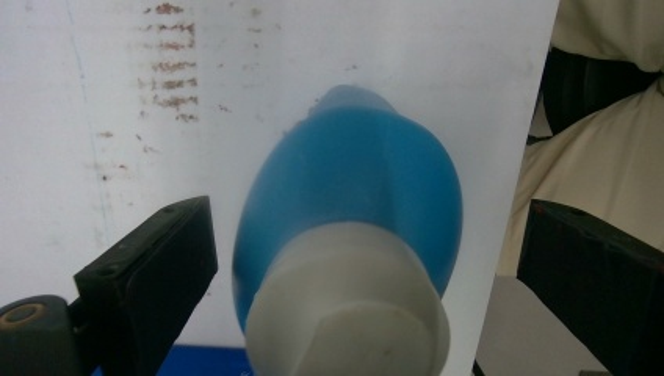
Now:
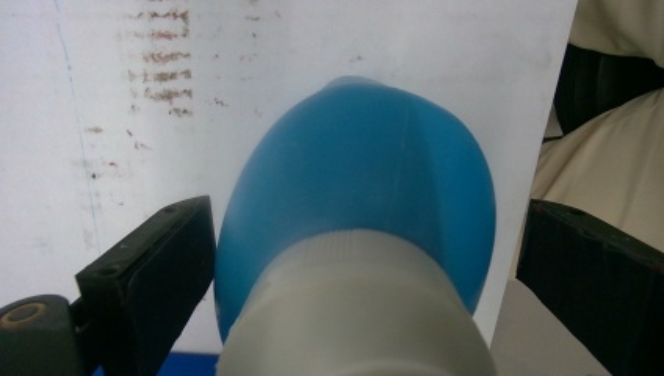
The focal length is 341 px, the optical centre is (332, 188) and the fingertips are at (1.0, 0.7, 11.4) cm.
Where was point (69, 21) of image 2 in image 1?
[83, 33]
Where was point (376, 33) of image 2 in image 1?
[370, 44]
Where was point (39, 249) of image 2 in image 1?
[52, 248]
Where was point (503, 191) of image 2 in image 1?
[490, 190]
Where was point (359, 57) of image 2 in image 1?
[354, 66]
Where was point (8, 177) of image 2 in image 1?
[23, 180]
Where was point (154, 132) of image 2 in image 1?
[162, 136]
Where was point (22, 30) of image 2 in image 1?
[38, 41]
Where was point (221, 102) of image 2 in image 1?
[225, 108]
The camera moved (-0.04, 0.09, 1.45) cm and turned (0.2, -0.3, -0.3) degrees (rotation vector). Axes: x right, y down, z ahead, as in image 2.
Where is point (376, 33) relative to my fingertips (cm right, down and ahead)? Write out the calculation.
Match in image 1: (370, 44)
Lens distortion: small, but the shift is too small to rely on once the turn is undone
Depth by eye ~ 20.3 cm
Right of the camera = (x - centre x) * depth / focal length = (376 - 332) * 20.3 / 341 = 2.6 cm
Down from the camera = (y - centre y) * depth / focal length = (33 - 188) * 20.3 / 341 = -9.2 cm
From the fingertips = (right, down, depth) - fingertips = (2.6, -9.2, 20.3) - (1.0, 0.7, 11.4) = (1.6, -9.9, 8.9) cm
Between the fingers? no
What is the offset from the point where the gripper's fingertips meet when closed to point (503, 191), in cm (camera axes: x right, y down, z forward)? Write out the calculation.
Match in image 1: (490, 190)
Lens distortion: small
Corrected for the turn = (490, 190) rotated by (-0.2, 0.3, 0.3) degrees = (492, 192)
Shift in x = 492 - 503 = -11 px
Pixels from centre = 492 - 332 = 160 px
Depth = (focal length * move right - pixels from centre * move ahead) / shift = (341 * (-0.04) - 160 * 1.45) / (-11) = (-13.64 - 232) / (-11) = -245.64 / (-11) = 22.3 cm
Right of the camera = (x - centre x) * depth / focal length = (503 - 332) * 22.3 / 341 = 11.2 cm
Down from the camera = (y - centre y) * depth / focal length = (191 - 188) * 22.3 / 341 = 0.2 cm
From the fingertips = (right, down, depth) - fingertips = (11.2, 0.2, 22.3) - (1.0, 0.7, 11.4) = (10.2, -0.5, 10.9) cm
Between the fingers? no
